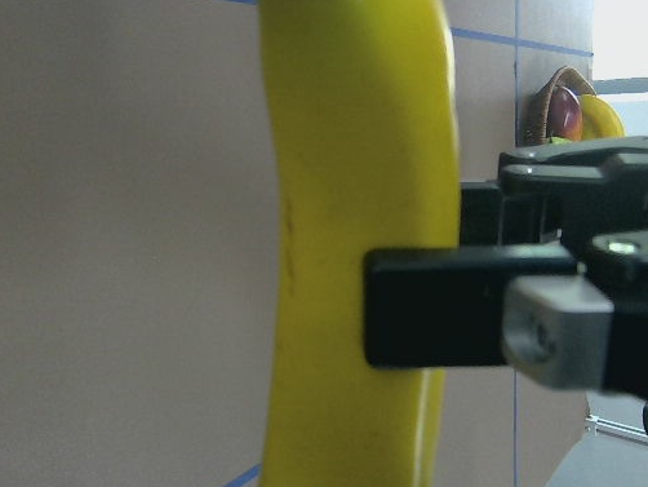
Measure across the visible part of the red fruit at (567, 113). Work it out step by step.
Real span ≈ 5.1 cm
Edges: (547, 113), (581, 113)
Apparent span = 581 - 547 = 34 px
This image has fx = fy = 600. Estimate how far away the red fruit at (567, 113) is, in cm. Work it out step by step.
Distance from the camera = focal length × real span / apparent span = 600 × 5.1 / 34 = 90.0 cm
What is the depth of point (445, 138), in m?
0.111
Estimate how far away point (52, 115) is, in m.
0.361
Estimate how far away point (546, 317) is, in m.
0.088
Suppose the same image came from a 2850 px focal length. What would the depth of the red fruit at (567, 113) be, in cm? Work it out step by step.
Distance from the camera = focal length × real span / apparent span = 2850 × 5.1 / 34 = 427.5 cm
